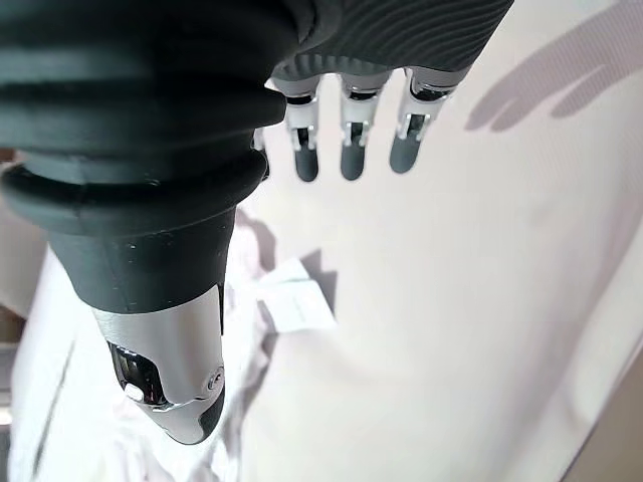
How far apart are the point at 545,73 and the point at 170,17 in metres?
0.28

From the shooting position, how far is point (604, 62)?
0.699 ft

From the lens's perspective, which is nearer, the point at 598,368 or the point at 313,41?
the point at 313,41

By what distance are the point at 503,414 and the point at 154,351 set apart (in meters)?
0.28

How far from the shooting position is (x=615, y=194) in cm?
22.7

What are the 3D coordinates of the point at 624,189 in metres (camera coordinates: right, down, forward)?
(0.230, -0.048, 0.229)

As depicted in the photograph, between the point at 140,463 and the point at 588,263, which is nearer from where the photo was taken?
the point at 588,263

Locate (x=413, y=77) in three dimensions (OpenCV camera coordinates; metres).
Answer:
(0.039, -0.067, 0.119)

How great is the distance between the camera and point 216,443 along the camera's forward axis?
30.7cm

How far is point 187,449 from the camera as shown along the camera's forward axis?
303 mm

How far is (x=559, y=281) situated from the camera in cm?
23.2

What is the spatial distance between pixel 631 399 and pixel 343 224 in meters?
0.30

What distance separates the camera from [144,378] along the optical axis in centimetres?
7.0

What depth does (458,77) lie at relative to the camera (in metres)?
0.12

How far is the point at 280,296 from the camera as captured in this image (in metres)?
0.31

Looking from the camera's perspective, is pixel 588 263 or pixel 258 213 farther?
pixel 258 213

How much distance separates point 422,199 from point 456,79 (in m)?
0.15
